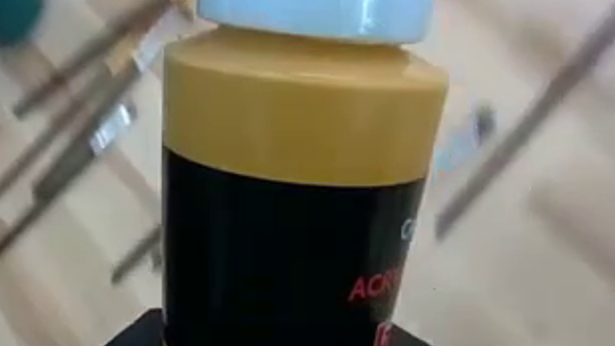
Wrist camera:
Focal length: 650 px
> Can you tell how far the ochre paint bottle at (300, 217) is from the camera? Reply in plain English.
In camera coordinates, the ochre paint bottle at (300, 217) has a depth of 7.0 centimetres.
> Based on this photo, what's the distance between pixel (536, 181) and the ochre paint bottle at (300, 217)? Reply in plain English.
Taking depth into account, pixel (536, 181) and the ochre paint bottle at (300, 217) are 26.8 centimetres apart.
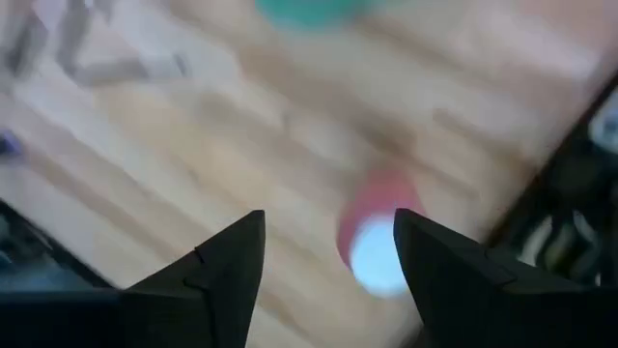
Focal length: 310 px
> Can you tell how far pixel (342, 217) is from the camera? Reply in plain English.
In camera coordinates, pixel (342, 217) has a depth of 30.3 centimetres.
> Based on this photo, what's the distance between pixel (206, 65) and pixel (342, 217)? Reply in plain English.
Taking depth into account, pixel (206, 65) and pixel (342, 217) are 20.5 centimetres apart.
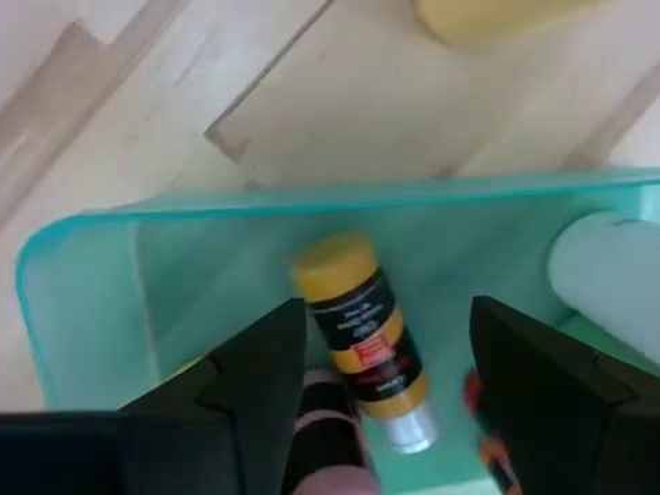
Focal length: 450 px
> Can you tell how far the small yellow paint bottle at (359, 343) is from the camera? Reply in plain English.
In camera coordinates, the small yellow paint bottle at (359, 343) has a depth of 17.2 centimetres.
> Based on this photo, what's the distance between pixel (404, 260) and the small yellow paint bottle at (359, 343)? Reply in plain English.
Taking depth into account, pixel (404, 260) and the small yellow paint bottle at (359, 343) are 4.9 centimetres apart.
